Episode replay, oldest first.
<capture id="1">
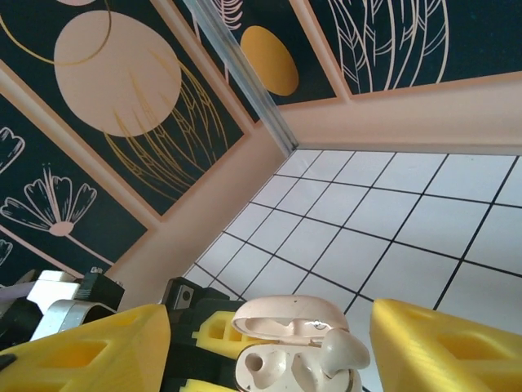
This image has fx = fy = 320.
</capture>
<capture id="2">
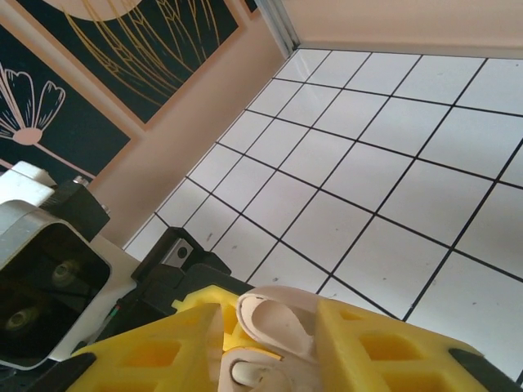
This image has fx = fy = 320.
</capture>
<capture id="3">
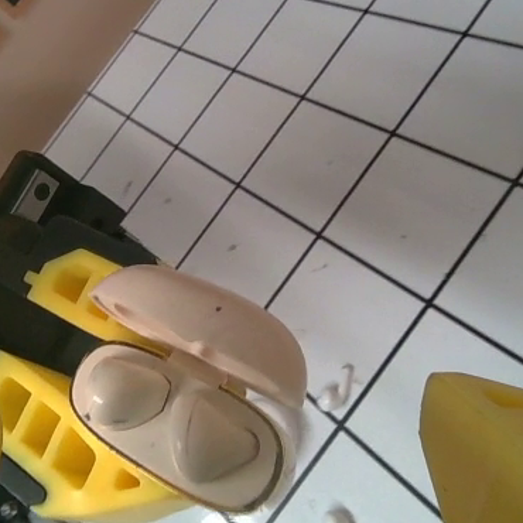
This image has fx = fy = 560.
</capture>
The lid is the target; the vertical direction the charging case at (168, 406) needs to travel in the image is up.
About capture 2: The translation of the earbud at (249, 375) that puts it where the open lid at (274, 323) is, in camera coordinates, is 0.008 m right, 0.015 m up and 0.002 m forward.
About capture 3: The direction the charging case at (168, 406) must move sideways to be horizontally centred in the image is right.
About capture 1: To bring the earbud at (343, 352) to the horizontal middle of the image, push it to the left.
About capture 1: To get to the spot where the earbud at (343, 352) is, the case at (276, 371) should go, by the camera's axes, 0.022 m right, 0.015 m up and 0.015 m back.
